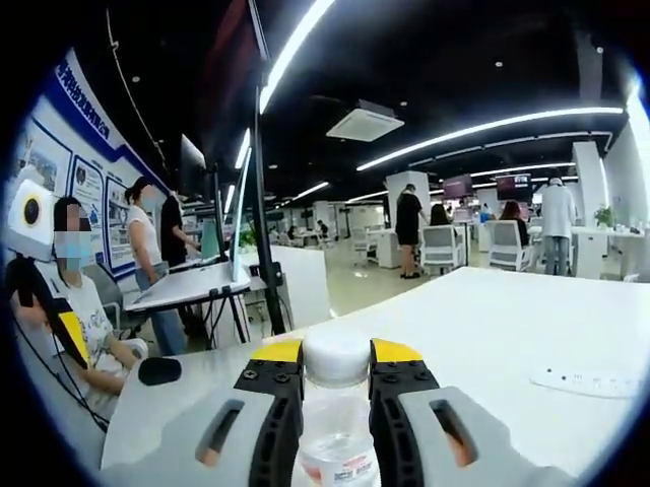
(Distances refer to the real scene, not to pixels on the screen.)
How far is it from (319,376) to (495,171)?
6.448 meters

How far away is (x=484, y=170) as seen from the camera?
4.507 metres

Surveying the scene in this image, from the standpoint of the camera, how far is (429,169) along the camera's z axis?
17.922ft

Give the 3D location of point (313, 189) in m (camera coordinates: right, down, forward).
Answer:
(-0.542, -1.432, 5.203)

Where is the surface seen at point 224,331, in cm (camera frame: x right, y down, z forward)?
(-83.0, 64.2, 136.7)

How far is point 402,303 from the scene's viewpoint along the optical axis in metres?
0.558

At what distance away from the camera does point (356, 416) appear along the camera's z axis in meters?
0.202

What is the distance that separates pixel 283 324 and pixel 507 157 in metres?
6.400

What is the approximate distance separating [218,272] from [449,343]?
527 mm

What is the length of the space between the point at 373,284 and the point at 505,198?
2.455 meters

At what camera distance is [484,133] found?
326.9 cm

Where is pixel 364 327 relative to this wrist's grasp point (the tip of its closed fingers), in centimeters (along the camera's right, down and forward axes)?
(5.4, 12.7, 32.6)

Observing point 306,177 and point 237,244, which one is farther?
point 306,177

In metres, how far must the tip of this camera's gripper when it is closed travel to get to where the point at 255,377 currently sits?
0.075

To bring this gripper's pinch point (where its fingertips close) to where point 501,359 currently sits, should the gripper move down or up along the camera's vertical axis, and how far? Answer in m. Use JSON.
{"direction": "down", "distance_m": 0.129}

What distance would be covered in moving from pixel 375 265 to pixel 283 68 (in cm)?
408.5

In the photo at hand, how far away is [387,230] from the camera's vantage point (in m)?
4.176

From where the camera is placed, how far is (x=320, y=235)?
538.0 centimetres

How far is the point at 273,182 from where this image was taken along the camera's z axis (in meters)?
4.860

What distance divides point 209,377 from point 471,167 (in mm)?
6436

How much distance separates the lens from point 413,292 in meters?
0.631

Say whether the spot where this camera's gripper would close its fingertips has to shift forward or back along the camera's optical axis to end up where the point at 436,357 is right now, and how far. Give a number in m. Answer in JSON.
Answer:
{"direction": "forward", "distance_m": 0.168}

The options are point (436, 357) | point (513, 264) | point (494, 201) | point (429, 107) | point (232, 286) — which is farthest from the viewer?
point (494, 201)

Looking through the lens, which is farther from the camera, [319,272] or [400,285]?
[400,285]

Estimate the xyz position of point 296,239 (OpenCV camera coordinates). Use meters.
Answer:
(-0.960, -0.158, 5.218)

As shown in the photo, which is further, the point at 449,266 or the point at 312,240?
the point at 312,240

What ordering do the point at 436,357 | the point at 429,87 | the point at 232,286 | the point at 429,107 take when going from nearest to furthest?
1. the point at 436,357
2. the point at 232,286
3. the point at 429,87
4. the point at 429,107
